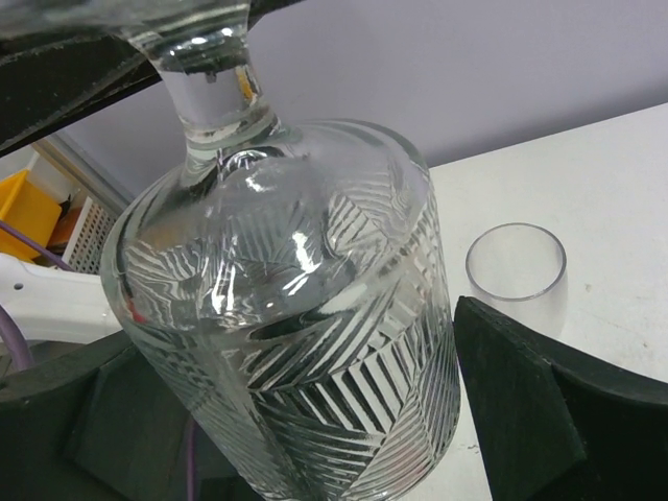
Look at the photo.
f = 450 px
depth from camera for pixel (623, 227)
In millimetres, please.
I'd say 462 millimetres.
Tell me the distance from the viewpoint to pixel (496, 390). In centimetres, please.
The camera is 11.1 centimetres from pixel (496, 390).
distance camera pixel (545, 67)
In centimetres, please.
Around 52.4 centimetres.
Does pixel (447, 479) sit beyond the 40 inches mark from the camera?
nope
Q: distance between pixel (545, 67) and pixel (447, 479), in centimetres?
Just about 45.9 centimetres.
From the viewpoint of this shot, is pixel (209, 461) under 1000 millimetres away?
yep
